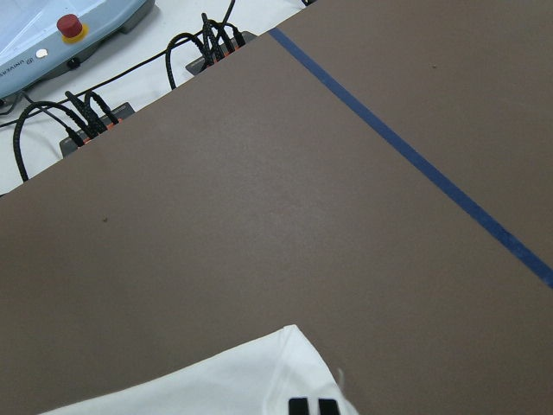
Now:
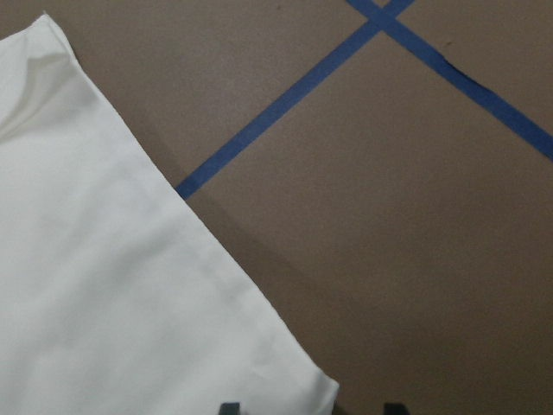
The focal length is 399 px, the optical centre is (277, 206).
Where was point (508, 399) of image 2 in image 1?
out of view
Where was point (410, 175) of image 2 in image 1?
out of view
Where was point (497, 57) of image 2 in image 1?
out of view
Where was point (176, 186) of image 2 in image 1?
out of view
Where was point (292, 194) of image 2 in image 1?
out of view
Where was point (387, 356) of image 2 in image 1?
out of view
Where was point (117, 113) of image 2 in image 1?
out of view
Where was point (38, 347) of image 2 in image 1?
out of view
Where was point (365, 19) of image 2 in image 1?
out of view
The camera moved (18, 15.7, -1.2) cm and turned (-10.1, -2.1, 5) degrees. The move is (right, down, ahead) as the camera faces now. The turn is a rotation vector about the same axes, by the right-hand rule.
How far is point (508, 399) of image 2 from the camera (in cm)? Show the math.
Match in image 1: out of view, so can't triangulate
Depth by eye: about 16.2 cm
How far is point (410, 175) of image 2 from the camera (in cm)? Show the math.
Match in image 1: out of view, so can't triangulate
Depth by eye: about 19.7 cm
